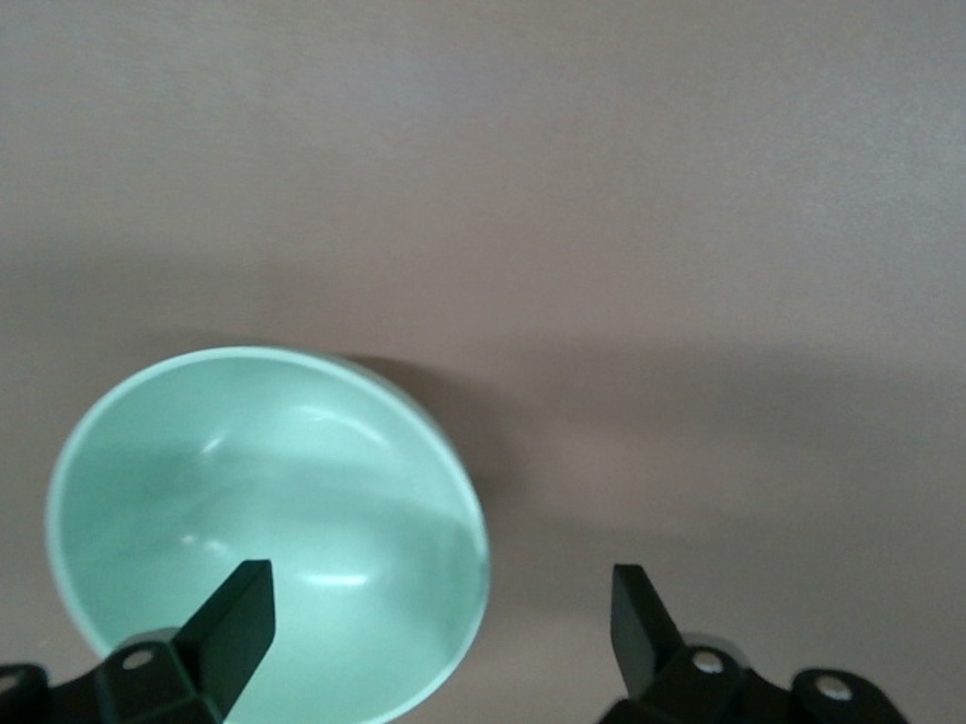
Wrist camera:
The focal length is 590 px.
[request] Which side of the fingers is the pale green bowl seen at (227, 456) on, and how far over? Tell me briefly.
[reply] About 8.7 centimeters to the left, I think.
[request] How far forward must the end effector still travel before its fingertips draw even with the pale green bowl? Tell me briefly.
[reply] Looks like 6.1 centimeters.
[request] Tell me whether the pale green bowl is above or below the gripper axis in the wrist view, and how far. Answer in a sentence.
[reply] Move 1.8 centimeters up.
